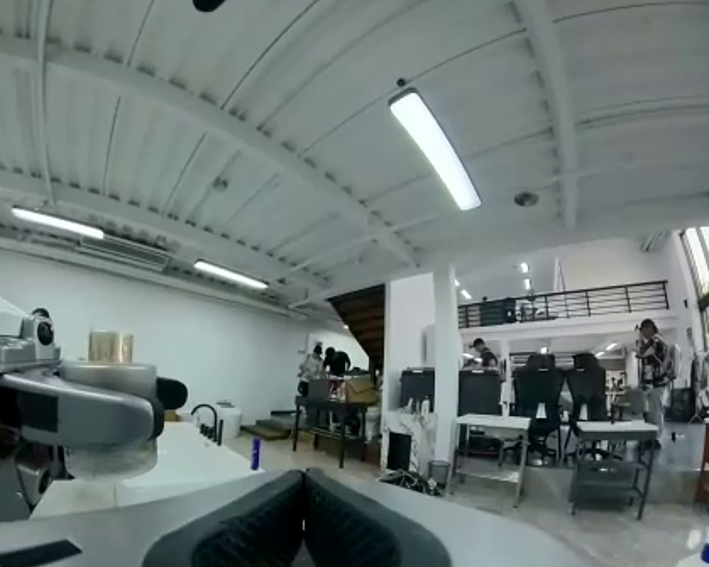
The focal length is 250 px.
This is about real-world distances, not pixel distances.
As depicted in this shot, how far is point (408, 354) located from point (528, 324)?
6490 millimetres

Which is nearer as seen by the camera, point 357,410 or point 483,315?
point 357,410

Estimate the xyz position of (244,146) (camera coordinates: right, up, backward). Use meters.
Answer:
(-0.851, 1.174, -1.947)

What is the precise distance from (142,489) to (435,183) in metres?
3.364

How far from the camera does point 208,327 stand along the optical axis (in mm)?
4682

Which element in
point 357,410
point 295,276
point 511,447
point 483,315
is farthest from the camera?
point 483,315

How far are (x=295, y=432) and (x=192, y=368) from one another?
8.080 ft

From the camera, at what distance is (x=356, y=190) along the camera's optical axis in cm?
281.4

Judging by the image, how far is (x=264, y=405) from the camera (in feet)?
17.006

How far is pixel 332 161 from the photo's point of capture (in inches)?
95.64

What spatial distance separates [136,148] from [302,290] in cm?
391.2

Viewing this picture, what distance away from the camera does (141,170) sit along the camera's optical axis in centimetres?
215.0

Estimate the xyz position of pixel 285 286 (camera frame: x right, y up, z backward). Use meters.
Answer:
(-1.414, -0.044, -5.164)

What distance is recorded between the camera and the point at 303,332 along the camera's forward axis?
20.776 ft

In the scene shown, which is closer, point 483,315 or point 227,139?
point 227,139

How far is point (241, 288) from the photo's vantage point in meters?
5.216

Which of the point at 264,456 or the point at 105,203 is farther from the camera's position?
the point at 264,456

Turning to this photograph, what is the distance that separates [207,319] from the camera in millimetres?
4696

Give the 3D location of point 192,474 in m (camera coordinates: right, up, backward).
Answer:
(-0.886, -1.050, -0.979)

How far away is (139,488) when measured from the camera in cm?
68.8

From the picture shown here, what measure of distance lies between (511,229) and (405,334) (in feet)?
7.482

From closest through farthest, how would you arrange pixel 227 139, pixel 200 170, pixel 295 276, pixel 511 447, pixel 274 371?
1. pixel 227 139
2. pixel 200 170
3. pixel 511 447
4. pixel 295 276
5. pixel 274 371

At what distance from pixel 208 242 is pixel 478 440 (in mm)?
4553
